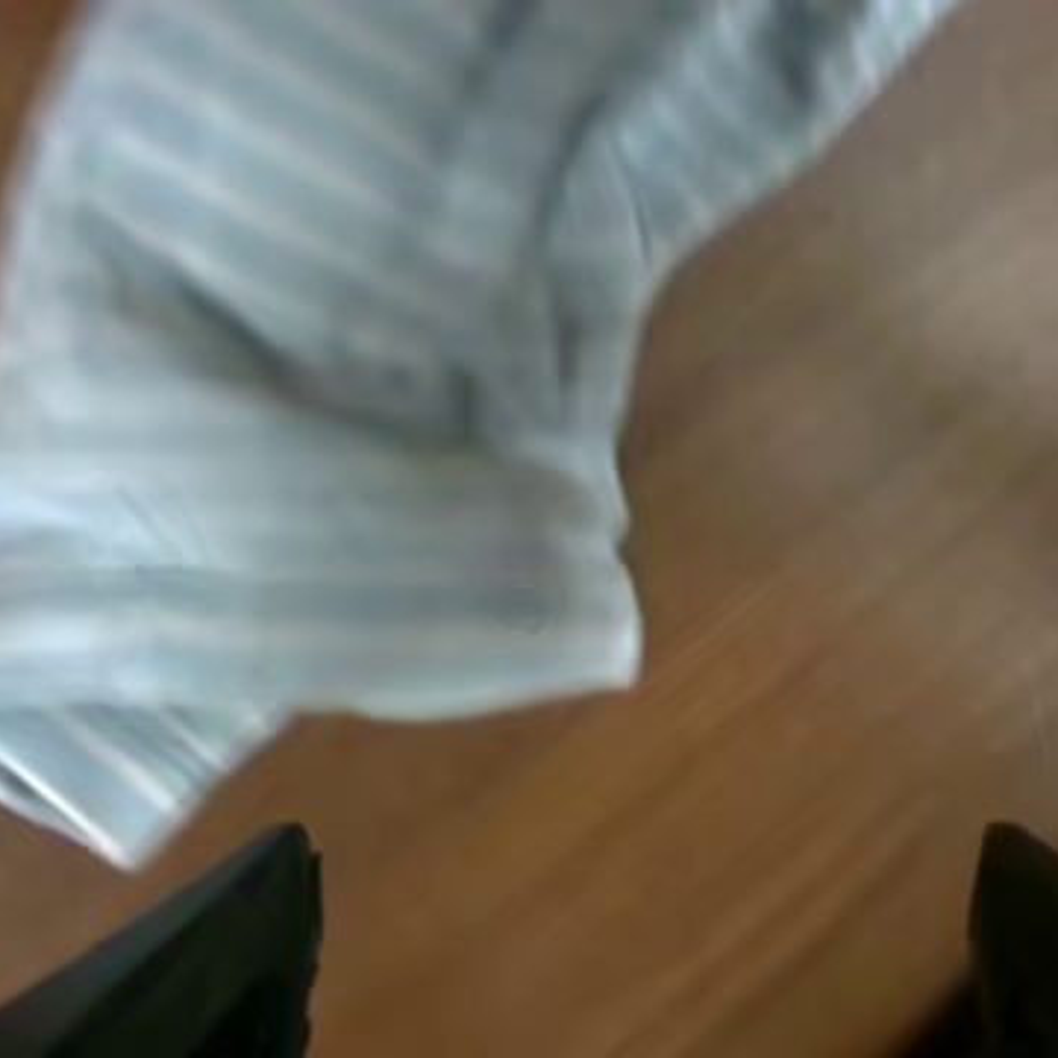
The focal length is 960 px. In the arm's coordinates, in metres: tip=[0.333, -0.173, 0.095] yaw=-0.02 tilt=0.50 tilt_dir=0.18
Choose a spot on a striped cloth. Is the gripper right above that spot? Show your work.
Striped cloth: pixel (368, 201)
Spot straight below the gripper: (432, 587)
Offset right in the image ~ 0.002 m
Offset up in the image ~ 0.060 m
Image right, in the arm's axes = (cos(yaw), sin(yaw)) = (cos(-0.02), sin(-0.02)) = (1.000, -0.020)
Image up, in the arm's axes = (-sin(yaw), cos(yaw)) = (0.020, 1.000)
Move = offset right * image right + offset up * image up = 0.002 * (1.000, -0.020) + 0.060 * (0.020, 1.000) = (0.003, 0.060) m
Goal = tip + move = (0.333, -0.173) + (0.003, 0.060) = (0.336, -0.113) m
Length of the move = sqrt(0.003**2 + 0.060**2) = 0.060 m
Lined up (within 0.02 m)? 0.060 >= 0.02, so no
